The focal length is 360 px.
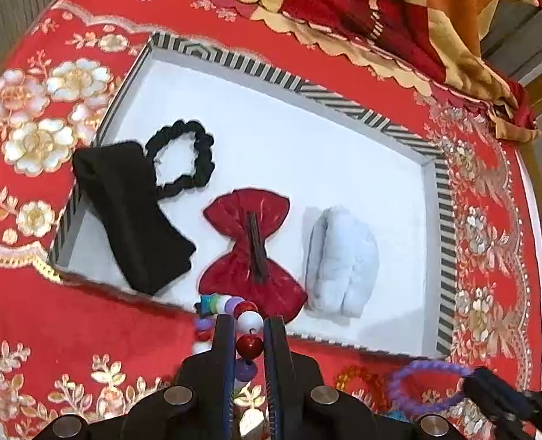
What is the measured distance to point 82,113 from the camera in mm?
271

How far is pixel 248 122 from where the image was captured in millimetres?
324

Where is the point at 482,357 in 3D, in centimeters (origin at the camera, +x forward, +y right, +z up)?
(34.3, 25.0, -15.4)

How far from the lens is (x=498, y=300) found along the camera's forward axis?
38.4 centimetres

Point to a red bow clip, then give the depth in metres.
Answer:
(252, 258), 0.259 metres

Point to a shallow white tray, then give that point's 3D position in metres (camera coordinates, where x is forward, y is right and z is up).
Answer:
(374, 153), at (0.371, 0.111, 0.072)

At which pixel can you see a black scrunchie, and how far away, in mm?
(185, 159), 288 mm

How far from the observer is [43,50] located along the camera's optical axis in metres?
0.27

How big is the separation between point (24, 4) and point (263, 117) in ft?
2.84

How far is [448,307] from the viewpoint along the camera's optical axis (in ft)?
0.99

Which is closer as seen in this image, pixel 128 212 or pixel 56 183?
pixel 128 212

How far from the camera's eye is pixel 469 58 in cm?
47.4

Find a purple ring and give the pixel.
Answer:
(426,386)

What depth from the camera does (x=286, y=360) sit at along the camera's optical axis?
92 mm

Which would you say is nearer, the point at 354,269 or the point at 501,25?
the point at 354,269

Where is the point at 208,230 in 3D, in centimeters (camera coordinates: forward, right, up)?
(27.3, -4.8, -0.8)

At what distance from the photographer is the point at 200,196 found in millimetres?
281

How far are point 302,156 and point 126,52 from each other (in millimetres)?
204

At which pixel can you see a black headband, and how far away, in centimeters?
[129, 223], 21.3 centimeters

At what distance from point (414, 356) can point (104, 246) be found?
26.0 cm

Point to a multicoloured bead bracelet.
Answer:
(246, 322)

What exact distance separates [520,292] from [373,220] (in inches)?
11.14

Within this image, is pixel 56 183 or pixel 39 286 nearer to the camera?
pixel 39 286
